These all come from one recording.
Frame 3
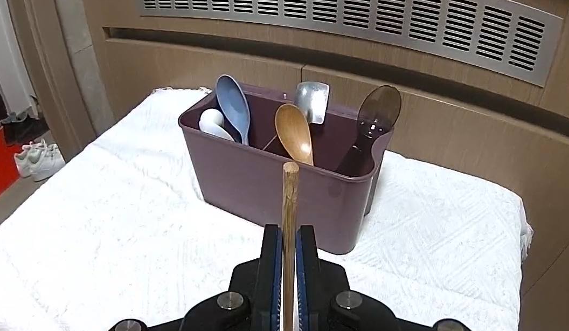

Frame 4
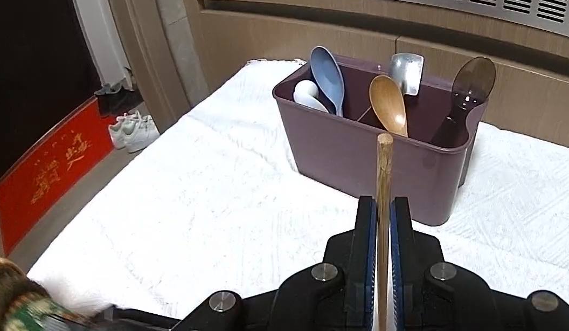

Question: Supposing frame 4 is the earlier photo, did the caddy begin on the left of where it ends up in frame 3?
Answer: no

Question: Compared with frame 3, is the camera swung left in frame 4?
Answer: yes

